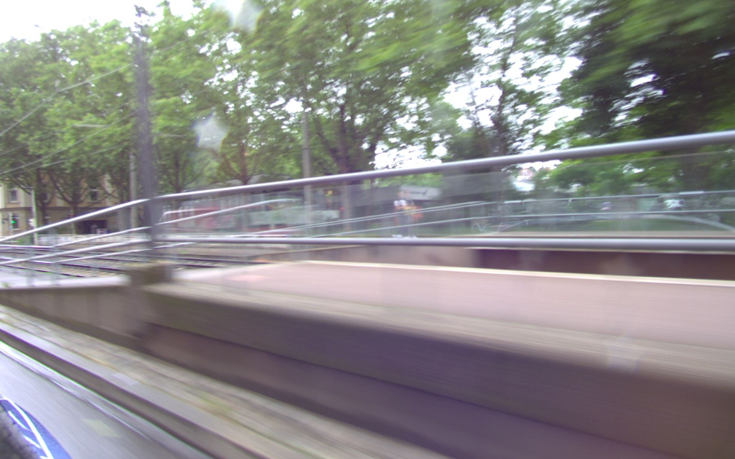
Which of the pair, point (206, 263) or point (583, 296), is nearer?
point (583, 296)

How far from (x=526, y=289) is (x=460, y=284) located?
0.69 metres

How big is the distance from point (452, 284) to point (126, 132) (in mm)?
31820

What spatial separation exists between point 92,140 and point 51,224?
42.8 meters

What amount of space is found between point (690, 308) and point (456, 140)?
23.7 m

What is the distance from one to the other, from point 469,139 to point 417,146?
13.4 m

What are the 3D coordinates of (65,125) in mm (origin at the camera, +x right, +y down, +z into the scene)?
(-24927, -8343, 34519)

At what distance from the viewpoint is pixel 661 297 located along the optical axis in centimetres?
313

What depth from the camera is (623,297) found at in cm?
323

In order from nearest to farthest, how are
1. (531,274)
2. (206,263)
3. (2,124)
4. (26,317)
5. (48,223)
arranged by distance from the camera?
(26,317) → (531,274) → (206,263) → (2,124) → (48,223)

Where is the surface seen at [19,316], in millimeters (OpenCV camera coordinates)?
(-5670, 1374, 6857)

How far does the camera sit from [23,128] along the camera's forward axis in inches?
1470

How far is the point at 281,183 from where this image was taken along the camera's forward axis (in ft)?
123

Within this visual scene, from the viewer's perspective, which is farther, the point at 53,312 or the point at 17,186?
the point at 17,186

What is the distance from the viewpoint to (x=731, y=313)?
2.60 metres

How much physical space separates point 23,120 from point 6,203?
2751 cm

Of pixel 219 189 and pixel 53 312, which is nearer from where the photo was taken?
pixel 53 312

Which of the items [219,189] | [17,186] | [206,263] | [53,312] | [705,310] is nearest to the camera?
[705,310]

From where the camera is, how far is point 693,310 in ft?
8.87

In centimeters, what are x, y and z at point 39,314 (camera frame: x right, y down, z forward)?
(-492, 124, 630)

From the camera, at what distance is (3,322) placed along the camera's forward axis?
6902 mm

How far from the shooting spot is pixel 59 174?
43.0 metres

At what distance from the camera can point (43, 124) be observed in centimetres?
3926
